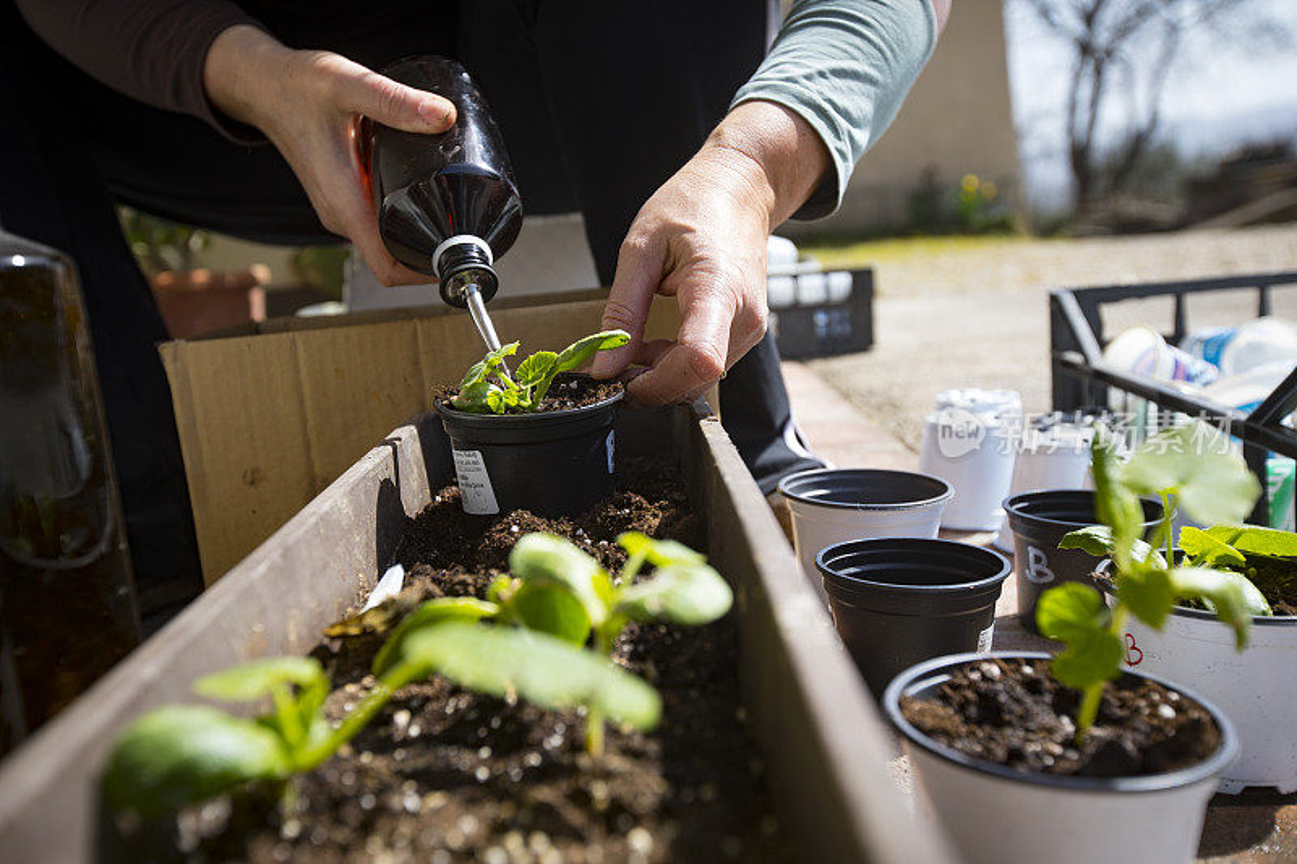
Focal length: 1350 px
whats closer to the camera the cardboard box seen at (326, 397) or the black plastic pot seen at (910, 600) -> The nearer to the camera, of the cardboard box seen at (326, 397) and the black plastic pot seen at (910, 600), is the black plastic pot.
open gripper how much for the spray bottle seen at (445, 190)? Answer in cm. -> To fit around the spray bottle seen at (445, 190), the fingers should spread 8.6 cm.
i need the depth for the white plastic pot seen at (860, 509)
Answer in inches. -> The distance from the camera to the white plastic pot seen at (860, 509) is 31.7 in.
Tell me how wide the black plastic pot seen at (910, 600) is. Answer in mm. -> The physical width of the black plastic pot seen at (910, 600) comes out to 88 mm.
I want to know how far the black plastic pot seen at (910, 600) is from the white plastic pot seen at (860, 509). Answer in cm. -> Measured point to point, the black plastic pot seen at (910, 600) and the white plastic pot seen at (860, 509) are 13.1 cm apart.
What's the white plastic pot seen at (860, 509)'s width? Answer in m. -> The white plastic pot seen at (860, 509) is roughly 0.101 m across.
